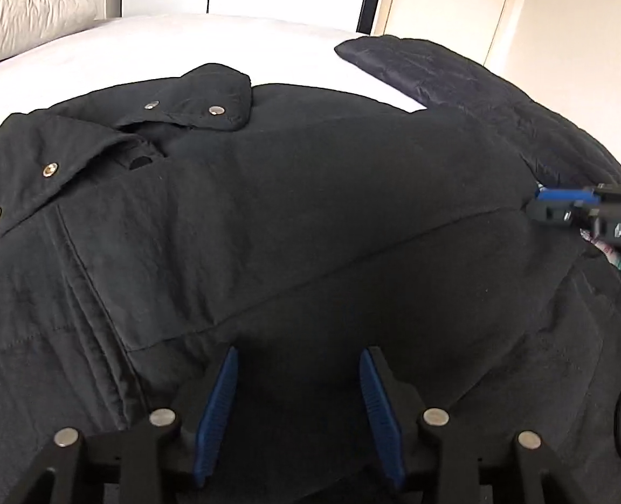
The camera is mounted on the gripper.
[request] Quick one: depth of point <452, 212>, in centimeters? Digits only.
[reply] 17.7
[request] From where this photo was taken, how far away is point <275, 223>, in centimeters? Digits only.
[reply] 14.8
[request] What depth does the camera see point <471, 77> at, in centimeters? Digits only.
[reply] 43.5
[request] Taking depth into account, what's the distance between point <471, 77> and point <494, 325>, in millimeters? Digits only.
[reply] 467
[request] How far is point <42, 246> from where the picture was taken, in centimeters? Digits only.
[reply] 11.9
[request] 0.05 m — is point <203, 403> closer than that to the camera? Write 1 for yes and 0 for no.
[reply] 0
